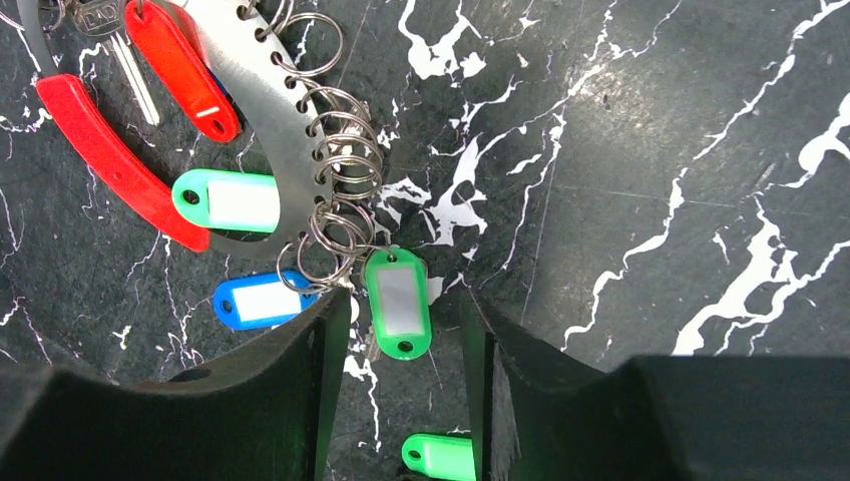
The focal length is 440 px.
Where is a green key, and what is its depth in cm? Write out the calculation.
Position in the image: (397, 276)
Opposite edges: (369, 306), (427, 301)
Size in pixels = √((427 − 369)² + (306 − 301)²) = 58 px
Real size ≈ 2.2 cm
Distance = focal length × real size / size in pixels = 440 × 2.2 / 58 = 16.7 cm
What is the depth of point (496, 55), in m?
0.134
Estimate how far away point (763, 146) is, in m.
0.129
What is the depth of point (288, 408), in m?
0.076
